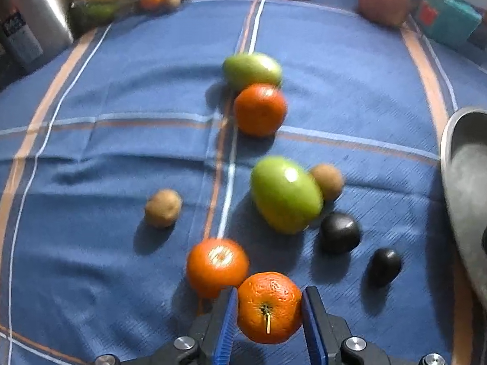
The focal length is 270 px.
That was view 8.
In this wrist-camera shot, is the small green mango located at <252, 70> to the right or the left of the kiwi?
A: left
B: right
A: left

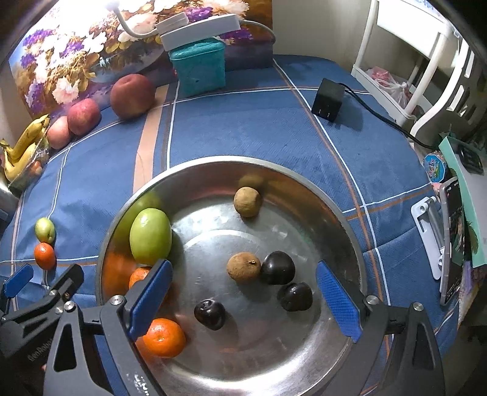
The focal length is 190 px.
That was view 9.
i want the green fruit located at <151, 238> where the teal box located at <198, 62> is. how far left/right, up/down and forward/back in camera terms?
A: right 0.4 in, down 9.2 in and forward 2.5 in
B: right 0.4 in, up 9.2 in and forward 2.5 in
B: right 0.4 in, up 9.2 in and forward 2.5 in

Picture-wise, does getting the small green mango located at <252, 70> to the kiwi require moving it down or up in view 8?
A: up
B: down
B: down

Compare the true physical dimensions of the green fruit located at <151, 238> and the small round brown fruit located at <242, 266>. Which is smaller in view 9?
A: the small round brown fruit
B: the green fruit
A: the small round brown fruit

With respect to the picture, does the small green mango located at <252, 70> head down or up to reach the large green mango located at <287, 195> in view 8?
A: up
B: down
B: down

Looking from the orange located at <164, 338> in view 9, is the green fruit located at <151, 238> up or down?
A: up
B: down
A: up

